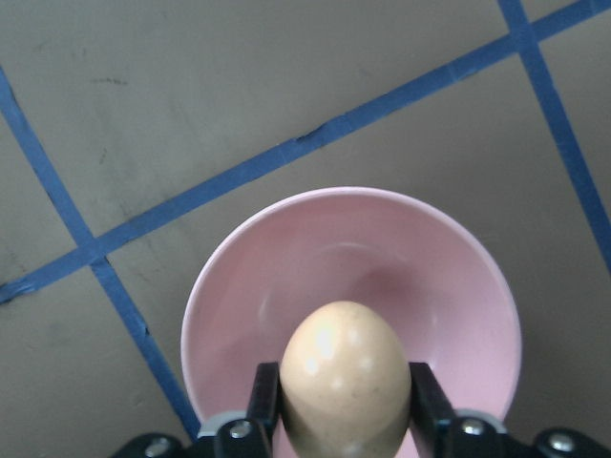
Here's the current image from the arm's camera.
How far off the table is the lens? The lens's height over the table is 22.1 centimetres.
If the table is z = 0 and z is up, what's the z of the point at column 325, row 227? The point at column 325, row 227 is 2.4 centimetres above the table.
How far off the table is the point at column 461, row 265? Relative to the table, the height of the point at column 461, row 265 is 4.2 centimetres.
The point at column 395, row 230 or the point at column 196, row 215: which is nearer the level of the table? Of the point at column 395, row 230 and the point at column 196, row 215, the point at column 196, row 215 is lower.
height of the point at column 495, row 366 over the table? Relative to the table, the height of the point at column 495, row 366 is 4.7 centimetres.
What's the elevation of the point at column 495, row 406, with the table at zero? Measured up from the table, the point at column 495, row 406 is at 5.1 centimetres.
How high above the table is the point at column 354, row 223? Measured up from the table, the point at column 354, row 223 is at 2.7 centimetres.
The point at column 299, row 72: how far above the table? The point at column 299, row 72 is 0.0 centimetres above the table.
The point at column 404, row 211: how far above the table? The point at column 404, row 211 is 4.7 centimetres above the table.
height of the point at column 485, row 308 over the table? Measured up from the table, the point at column 485, row 308 is at 4.5 centimetres.
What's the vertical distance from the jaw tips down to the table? The tool tip's height over the table is 6.9 centimetres.
